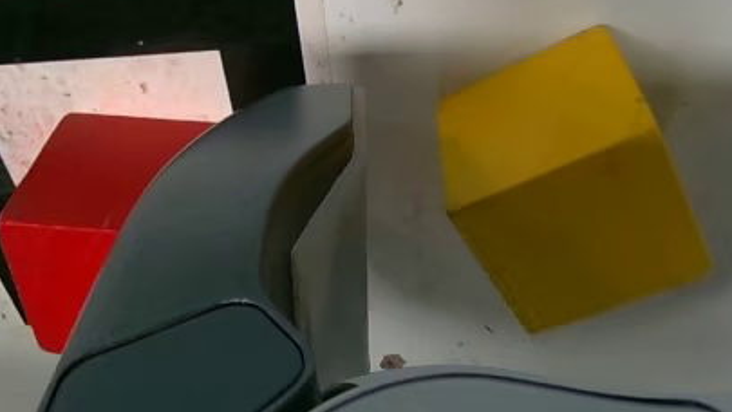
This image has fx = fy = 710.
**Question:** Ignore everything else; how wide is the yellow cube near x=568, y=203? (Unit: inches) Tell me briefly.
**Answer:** For the yellow cube near x=568, y=203, the width is 1.6 in.

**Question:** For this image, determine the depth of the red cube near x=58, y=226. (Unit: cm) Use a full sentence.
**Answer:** Looking through the camera, the red cube near x=58, y=226 is about 13.9 cm away.

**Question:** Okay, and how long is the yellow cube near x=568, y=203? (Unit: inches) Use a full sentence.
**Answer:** Judging from the image, the yellow cube near x=568, y=203 is about 2.2 in long.

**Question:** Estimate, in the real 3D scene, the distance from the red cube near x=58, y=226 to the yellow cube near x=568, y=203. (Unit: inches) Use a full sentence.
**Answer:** The real-world distance between the red cube near x=58, y=226 and the yellow cube near x=568, y=203 is approximately 3.9 in.

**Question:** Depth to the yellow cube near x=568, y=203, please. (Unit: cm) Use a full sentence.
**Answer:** The estimated depth of the yellow cube near x=568, y=203 from the camera is 13.1 cm.

